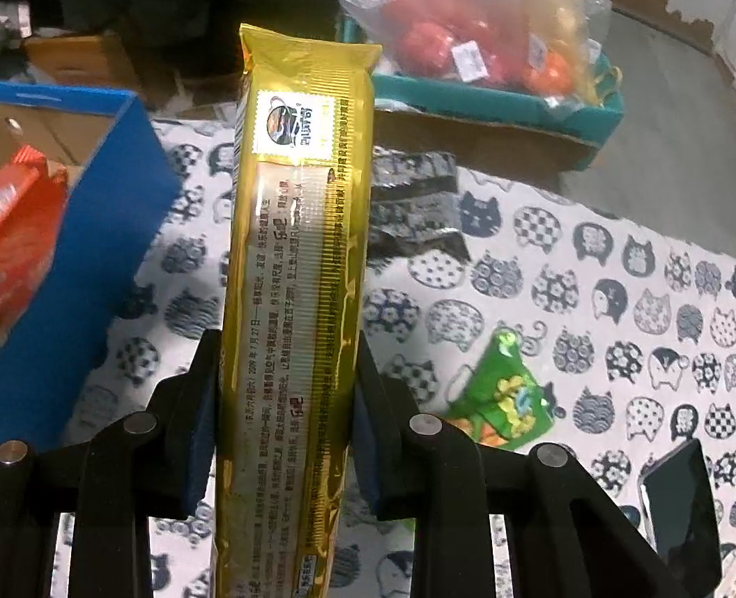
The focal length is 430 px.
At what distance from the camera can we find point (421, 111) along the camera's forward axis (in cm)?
44.1

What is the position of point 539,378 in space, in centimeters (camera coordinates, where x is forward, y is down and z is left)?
(29.9, 6.1, -12.8)

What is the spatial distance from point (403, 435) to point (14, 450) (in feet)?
0.251

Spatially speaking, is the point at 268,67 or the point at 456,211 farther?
the point at 456,211

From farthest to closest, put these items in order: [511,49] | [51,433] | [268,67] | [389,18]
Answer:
[511,49]
[389,18]
[51,433]
[268,67]

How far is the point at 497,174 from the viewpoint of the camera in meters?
0.535

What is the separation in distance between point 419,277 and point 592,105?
31.6 centimetres

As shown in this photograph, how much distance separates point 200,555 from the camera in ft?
0.743

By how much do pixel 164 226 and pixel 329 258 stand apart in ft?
0.875

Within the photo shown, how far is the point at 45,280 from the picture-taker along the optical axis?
0.191m

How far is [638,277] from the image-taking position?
31.8cm

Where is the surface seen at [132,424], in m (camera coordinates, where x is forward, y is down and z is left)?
(0.073, 0.026, 0.045)

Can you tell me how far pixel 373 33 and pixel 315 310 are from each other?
36.7cm

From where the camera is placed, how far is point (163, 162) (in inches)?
11.09

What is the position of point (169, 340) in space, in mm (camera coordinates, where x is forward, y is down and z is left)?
(266, 31, 131)

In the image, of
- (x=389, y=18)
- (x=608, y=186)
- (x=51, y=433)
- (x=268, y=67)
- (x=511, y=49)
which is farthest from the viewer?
(x=608, y=186)

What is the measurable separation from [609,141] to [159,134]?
1.001 meters

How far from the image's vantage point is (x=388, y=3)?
32.2 centimetres

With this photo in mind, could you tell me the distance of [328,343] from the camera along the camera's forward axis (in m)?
0.096

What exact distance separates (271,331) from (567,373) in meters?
0.279

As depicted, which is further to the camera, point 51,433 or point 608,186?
point 608,186

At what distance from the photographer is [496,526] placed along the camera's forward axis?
0.232m

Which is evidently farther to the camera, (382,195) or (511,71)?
(511,71)
